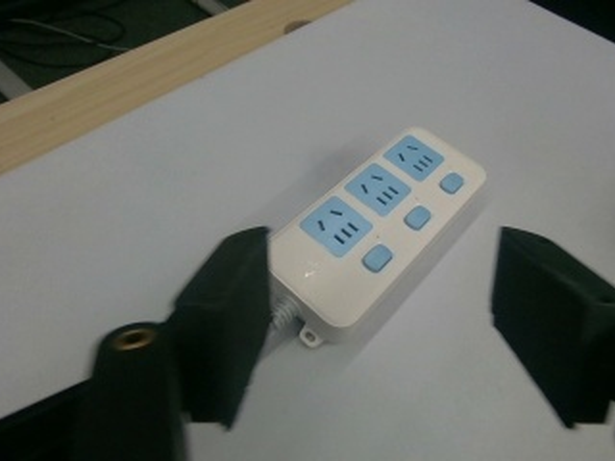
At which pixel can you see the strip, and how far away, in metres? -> x=375, y=235, 0.26 m
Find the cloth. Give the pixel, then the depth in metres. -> This photo doesn't show any cloth.
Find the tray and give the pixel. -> I can't find the tray in this picture.
